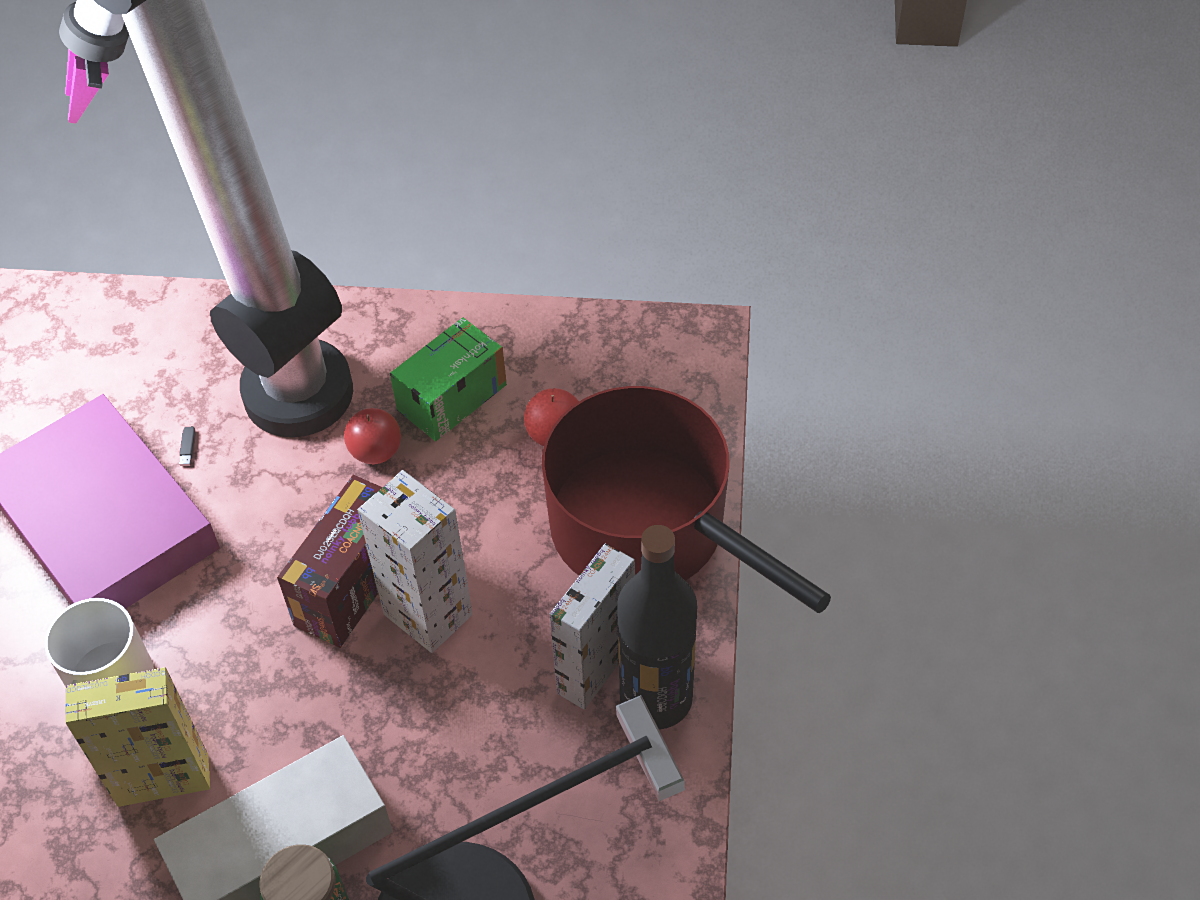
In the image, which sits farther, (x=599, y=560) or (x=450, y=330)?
(x=450, y=330)

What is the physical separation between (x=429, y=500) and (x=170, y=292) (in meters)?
0.628

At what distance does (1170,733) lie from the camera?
242.6 cm

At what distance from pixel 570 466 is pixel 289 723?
422mm

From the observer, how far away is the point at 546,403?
186.6 centimetres

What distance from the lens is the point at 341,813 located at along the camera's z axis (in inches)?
62.08

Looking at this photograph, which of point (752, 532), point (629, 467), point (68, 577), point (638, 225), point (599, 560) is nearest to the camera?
point (599, 560)

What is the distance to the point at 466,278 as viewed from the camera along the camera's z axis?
2986 millimetres

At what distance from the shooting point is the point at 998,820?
2.352 meters

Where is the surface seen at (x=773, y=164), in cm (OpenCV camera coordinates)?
(33.1, -54.4, 314.1)

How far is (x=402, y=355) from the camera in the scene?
1994mm

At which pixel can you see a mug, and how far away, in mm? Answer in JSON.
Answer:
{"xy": [95, 642], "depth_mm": 1753}

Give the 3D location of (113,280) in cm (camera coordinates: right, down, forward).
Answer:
(-61.3, -21.4, 207.6)

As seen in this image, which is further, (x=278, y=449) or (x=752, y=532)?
(x=752, y=532)

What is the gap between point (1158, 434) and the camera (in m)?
2.747

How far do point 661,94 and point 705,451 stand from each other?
62.77 inches

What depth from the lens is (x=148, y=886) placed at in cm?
160.6

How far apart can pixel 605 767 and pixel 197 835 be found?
0.420m
